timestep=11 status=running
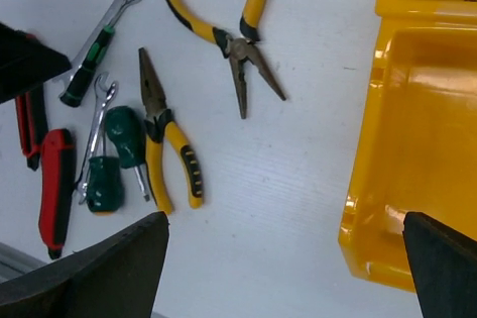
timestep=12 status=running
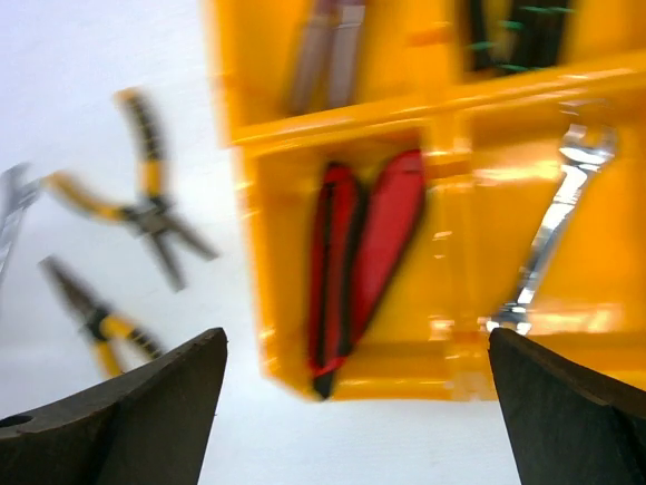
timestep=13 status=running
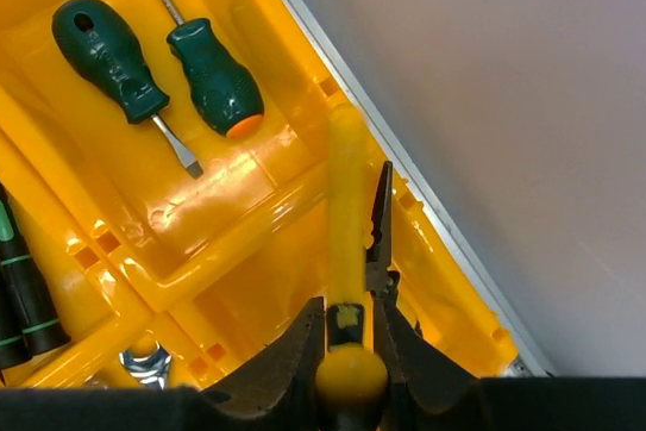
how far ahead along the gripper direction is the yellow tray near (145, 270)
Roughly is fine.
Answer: 3 cm
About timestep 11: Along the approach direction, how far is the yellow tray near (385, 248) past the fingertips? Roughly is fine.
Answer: 6 cm
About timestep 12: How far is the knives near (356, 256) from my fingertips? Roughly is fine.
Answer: 15 cm
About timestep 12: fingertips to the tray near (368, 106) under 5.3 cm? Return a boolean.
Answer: false
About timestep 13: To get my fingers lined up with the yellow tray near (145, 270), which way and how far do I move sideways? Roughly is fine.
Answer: 8 cm to the left
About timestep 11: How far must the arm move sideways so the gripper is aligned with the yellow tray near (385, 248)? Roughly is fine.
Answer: 7 cm to the right
